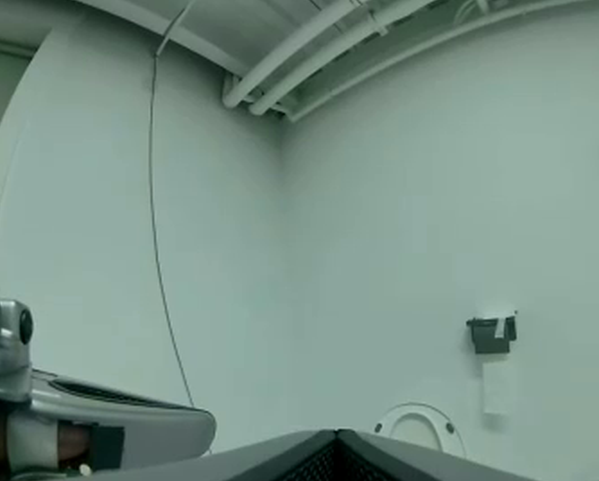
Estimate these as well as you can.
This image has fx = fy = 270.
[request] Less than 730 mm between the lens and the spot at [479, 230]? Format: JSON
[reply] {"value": false}
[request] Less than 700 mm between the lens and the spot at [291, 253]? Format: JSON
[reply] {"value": false}
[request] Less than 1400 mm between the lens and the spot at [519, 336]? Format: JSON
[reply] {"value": true}
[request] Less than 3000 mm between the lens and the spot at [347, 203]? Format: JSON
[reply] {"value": true}
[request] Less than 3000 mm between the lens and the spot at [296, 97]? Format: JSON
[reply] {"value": true}
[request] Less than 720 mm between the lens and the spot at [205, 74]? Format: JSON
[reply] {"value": false}
